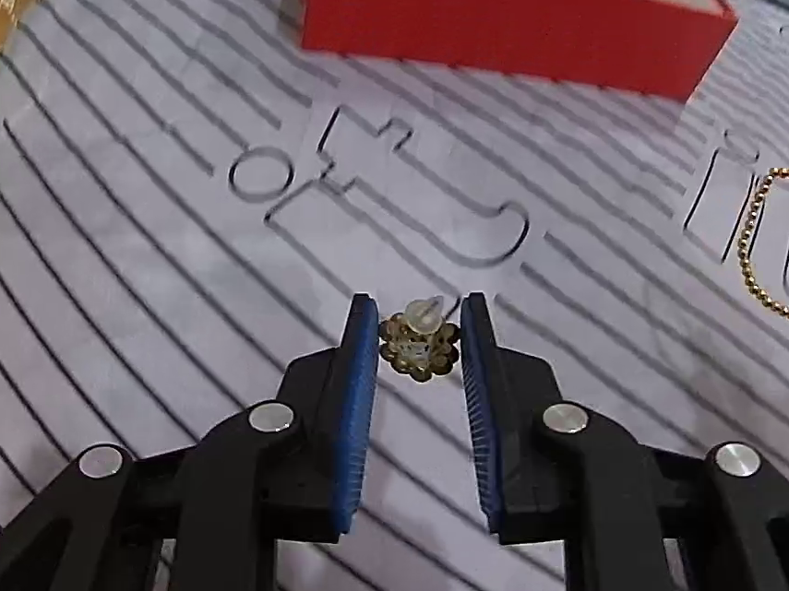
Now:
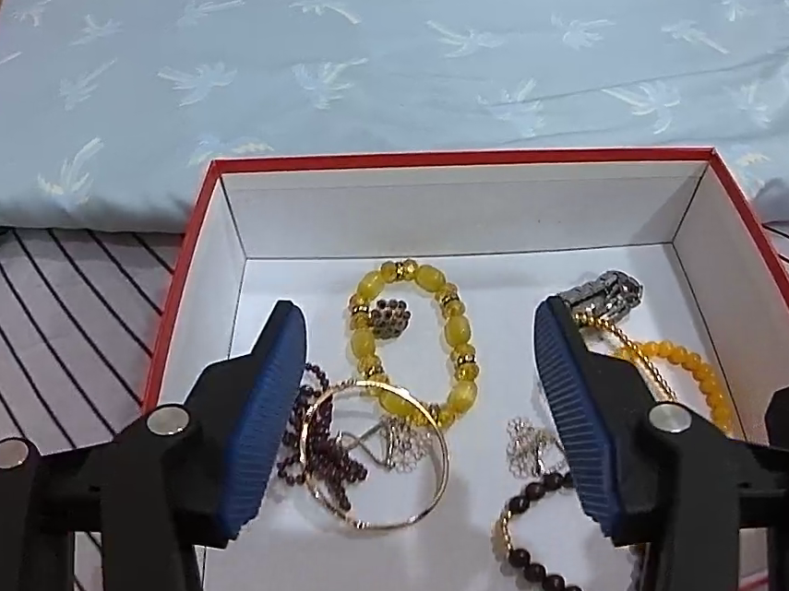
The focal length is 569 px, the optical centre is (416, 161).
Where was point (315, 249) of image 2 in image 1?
out of view
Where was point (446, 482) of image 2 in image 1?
out of view
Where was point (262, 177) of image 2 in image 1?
out of view
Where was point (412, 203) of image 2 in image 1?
out of view
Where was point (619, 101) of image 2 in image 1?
out of view
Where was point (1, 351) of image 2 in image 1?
out of view
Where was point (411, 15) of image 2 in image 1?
out of view
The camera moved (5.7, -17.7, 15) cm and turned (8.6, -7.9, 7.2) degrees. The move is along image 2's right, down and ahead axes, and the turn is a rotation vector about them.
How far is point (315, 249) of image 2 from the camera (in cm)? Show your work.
Same point in image 1: out of view, so can't triangulate
Depth ≈ 26.5 cm
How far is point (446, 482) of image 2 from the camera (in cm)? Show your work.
Same point in image 1: out of view, so can't triangulate
Depth ≈ 18.9 cm
